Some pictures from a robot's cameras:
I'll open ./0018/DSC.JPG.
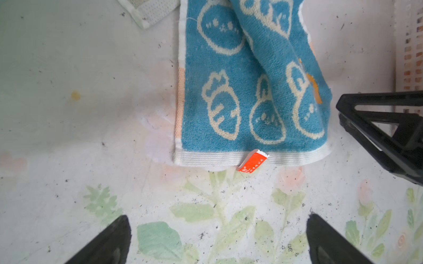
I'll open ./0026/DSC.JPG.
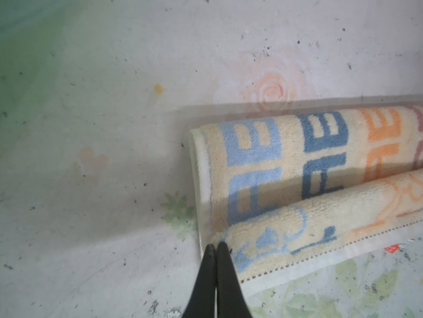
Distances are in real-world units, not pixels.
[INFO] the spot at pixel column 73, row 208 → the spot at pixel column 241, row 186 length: 10.6 centimeters
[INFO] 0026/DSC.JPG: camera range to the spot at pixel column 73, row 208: 11.4 centimeters
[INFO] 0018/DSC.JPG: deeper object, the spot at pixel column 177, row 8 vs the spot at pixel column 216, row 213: the spot at pixel column 216, row 213
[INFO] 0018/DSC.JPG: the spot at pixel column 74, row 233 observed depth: 15.1 centimeters
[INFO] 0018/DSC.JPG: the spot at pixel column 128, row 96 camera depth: 15.1 centimeters
